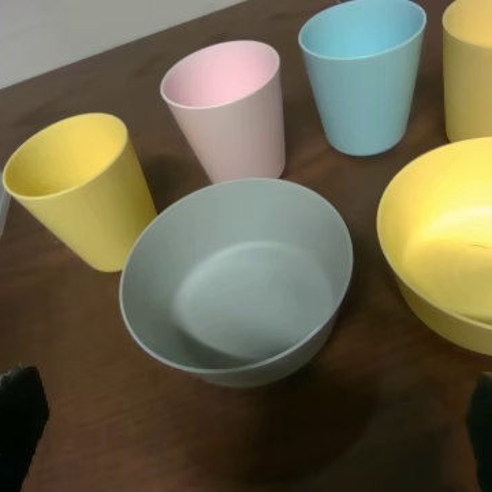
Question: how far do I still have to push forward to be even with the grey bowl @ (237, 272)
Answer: The fingertips would draw level with the grey bowl after a forward move of 17.1 centimetres.

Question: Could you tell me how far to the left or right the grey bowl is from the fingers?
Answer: In the left-right direction, the grey bowl is displaced from the claw by 0.9 centimetres left.

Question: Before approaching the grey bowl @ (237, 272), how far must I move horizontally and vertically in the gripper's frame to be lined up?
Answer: The in-plane displacement from the gripper axis to the grey bowl @ (237, 272) amounts to 0.9 centimetres left and 5.9 centimetres down.

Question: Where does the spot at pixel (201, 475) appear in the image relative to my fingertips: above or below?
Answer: In the image, the spot at pixel (201, 475) is below the fingertips.

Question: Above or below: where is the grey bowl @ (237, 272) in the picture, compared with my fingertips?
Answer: The grey bowl @ (237, 272) appears above the fingertips in the picture.

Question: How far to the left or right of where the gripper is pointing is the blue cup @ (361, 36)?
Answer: The horizontal offset in the image from the tool tip to the blue cup is 7.4 centimetres right.

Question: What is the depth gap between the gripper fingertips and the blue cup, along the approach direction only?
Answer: To be level with the blue cup, the gripper must still advance 26.2 centimetres.

